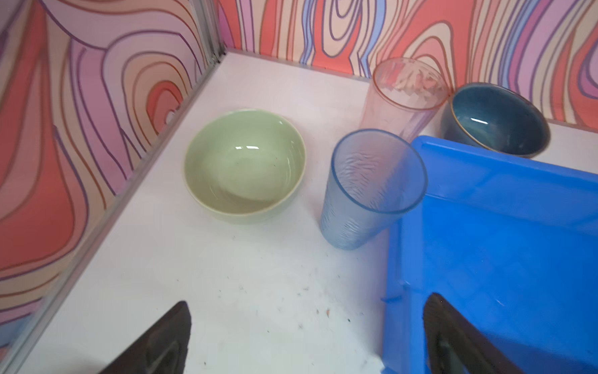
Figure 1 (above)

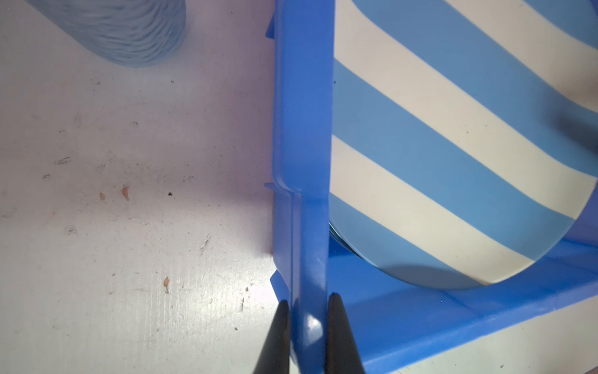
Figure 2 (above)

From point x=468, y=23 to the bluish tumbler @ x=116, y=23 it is 18 cm.
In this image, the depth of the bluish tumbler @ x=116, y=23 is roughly 9 cm.
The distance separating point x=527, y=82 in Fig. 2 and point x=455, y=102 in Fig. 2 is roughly 5 cm.
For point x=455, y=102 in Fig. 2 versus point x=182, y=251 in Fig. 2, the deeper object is point x=182, y=251 in Fig. 2.
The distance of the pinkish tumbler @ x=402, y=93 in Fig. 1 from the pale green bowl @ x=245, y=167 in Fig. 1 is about 24 cm.
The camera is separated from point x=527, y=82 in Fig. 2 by 14 cm.
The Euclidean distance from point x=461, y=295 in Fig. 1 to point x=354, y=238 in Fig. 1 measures 16 cm.
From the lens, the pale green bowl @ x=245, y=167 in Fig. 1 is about 36 cm away.
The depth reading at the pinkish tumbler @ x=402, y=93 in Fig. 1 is 30 cm.
